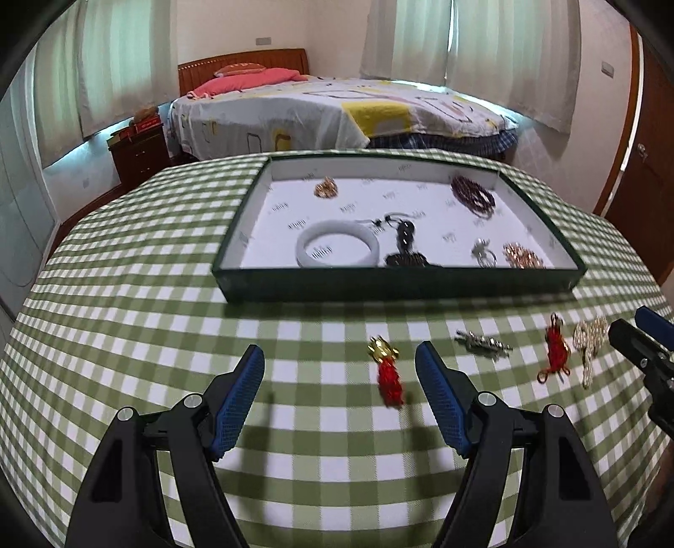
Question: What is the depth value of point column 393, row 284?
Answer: 168 mm

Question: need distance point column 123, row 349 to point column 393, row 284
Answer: 212 mm

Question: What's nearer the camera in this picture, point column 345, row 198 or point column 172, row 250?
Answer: point column 172, row 250

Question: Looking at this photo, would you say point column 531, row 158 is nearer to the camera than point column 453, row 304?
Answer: no

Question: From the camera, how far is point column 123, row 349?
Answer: 143 mm

